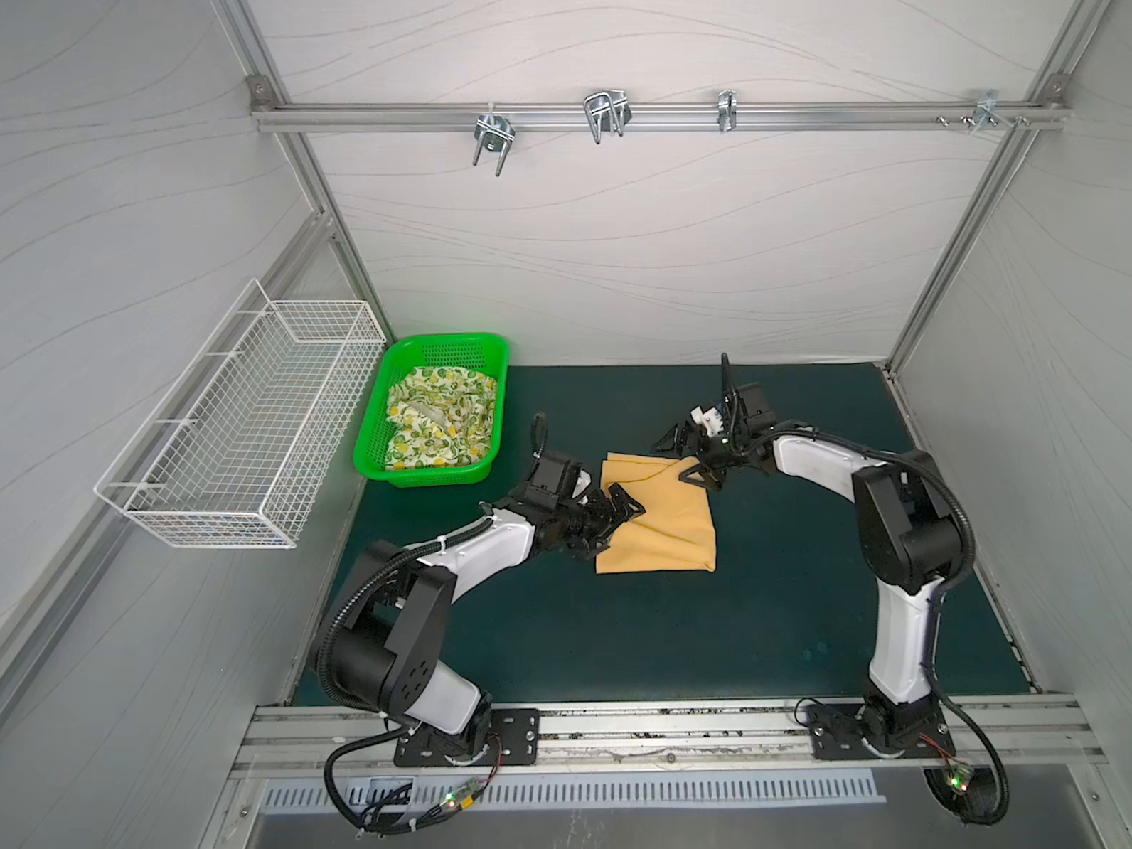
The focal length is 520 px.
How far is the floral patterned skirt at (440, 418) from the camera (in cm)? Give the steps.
Actual size ≈ 22.4 cm
Edge pixels: (385, 418), (494, 418)
Apparent size = 494 - 385 = 109 px
Distance from the camera = focal length · actual size / apparent size = 520 · 22.4 / 109 = 106.9 cm
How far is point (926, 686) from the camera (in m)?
0.645
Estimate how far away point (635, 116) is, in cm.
80.3
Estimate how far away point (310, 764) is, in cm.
73.1
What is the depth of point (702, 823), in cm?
69.6
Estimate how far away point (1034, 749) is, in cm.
75.0
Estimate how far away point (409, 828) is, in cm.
66.2
